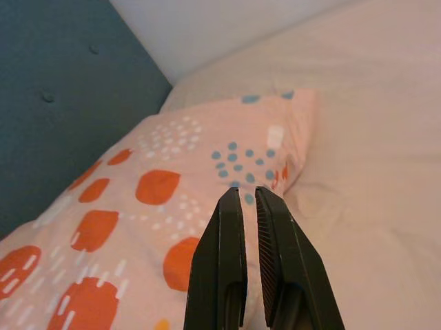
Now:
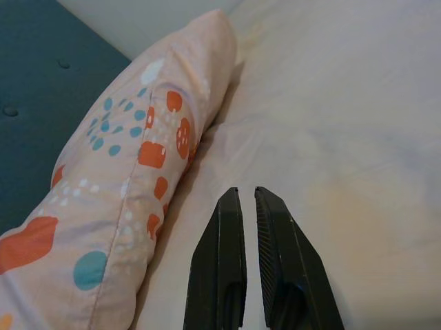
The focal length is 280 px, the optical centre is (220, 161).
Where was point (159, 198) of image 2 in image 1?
hidden
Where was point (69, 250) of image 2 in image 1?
hidden
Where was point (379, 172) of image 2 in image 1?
out of view
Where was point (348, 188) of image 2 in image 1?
out of view
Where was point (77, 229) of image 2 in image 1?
hidden
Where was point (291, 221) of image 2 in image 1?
on the gripper
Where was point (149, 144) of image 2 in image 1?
hidden
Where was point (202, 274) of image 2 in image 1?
on the gripper
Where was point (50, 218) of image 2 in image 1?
hidden
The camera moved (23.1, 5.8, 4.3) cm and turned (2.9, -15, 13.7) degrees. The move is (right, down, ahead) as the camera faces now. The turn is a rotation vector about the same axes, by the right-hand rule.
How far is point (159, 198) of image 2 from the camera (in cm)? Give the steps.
Match in image 1: hidden, so can't triangulate
Depth by eye ≈ 27.1 cm
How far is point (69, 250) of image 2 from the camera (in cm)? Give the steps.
Match in image 1: hidden, so can't triangulate
Depth by eye ≈ 21.5 cm
